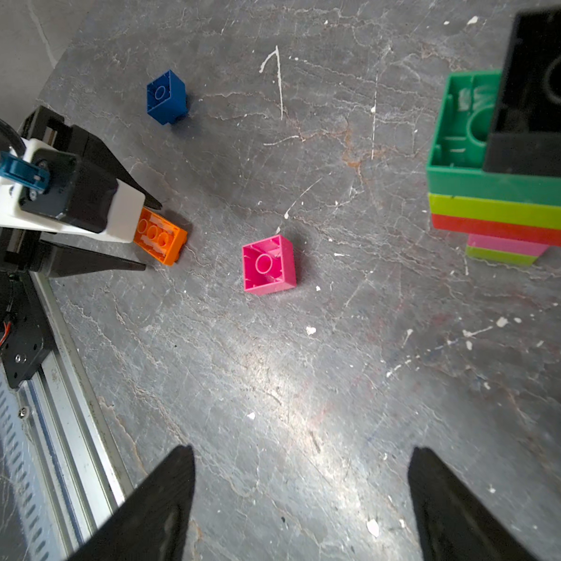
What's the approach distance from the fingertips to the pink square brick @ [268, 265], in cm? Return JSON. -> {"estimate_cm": 14.1}
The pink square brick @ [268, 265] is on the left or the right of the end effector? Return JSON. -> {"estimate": "left"}
